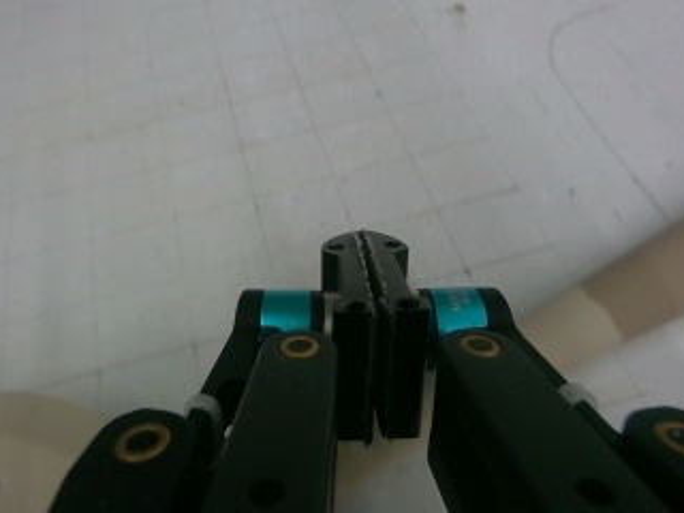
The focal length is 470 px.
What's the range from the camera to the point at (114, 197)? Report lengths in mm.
130
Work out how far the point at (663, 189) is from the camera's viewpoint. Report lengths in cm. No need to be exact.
13
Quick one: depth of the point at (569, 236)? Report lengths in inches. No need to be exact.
5
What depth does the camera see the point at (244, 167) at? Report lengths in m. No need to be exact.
0.13
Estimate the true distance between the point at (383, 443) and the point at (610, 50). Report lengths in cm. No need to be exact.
14
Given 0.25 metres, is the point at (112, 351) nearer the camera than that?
Yep
